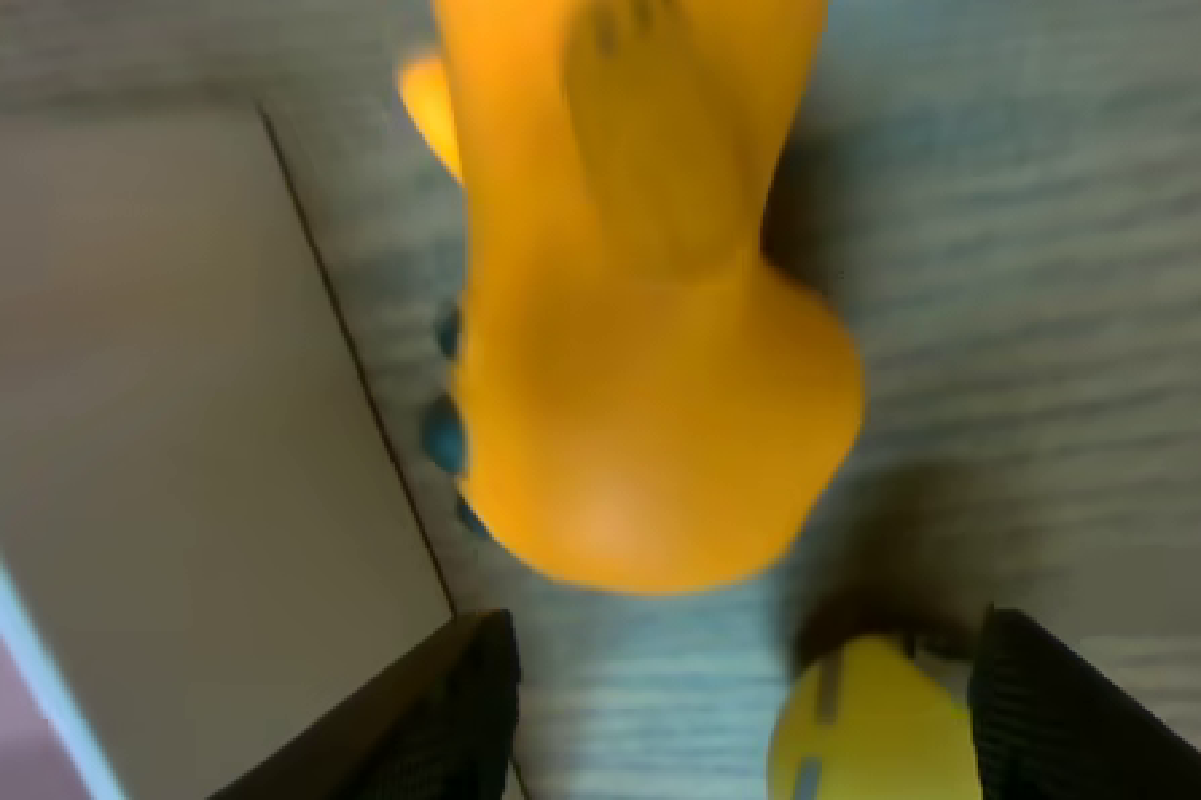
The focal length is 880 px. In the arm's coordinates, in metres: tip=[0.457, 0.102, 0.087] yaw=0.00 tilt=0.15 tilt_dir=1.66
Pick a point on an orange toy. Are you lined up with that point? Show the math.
Orange toy: pixel (656, 369)
Where the gripper would land: (732, 503)
Offset right in the image: about -0.010 m
Offset up in the image: about 0.022 m
Image right, in the arm's axes = (cos(yaw), sin(yaw)) = (cos(0.00), sin(0.00)) = (1.000, 0.000)
Image up, in the arm's axes = (-sin(yaw), cos(yaw)) = (0.000, 1.000)
Move = offset right * image right + offset up * image up = -0.010 * (1.000, 0.000) + 0.022 * (0.000, 1.000) = (-0.010, 0.022) m
Target = tip + move = (0.457, 0.102) + (-0.010, 0.022) = (0.447, 0.124) m
Distance to move = sqrt((-0.010)^2 + 0.022^2) = 0.024 m
Lined up (within 0.02 m)? 0.024 >= 0.02, so no
